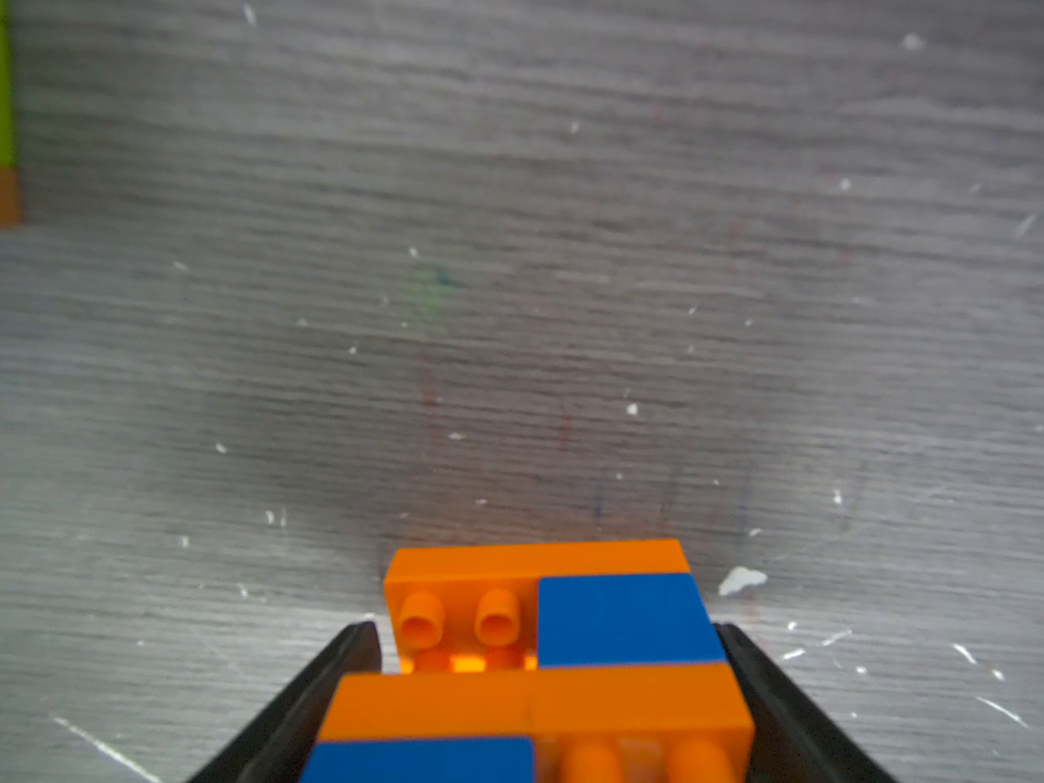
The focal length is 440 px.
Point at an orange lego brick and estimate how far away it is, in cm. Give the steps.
Position in the image: (631, 721)
Edge pixels: (323, 723), (752, 723)
Apparent size = 752 - 323 = 429 px
Physical size: about 6.4 cm
Depth = focal length * physical size / apparent size = 440 * 6.4 / 429 = 6.6 cm
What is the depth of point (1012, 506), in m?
0.092
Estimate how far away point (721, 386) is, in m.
0.084
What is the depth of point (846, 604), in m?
0.102
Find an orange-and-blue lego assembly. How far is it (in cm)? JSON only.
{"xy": [566, 678], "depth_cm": 7.0}
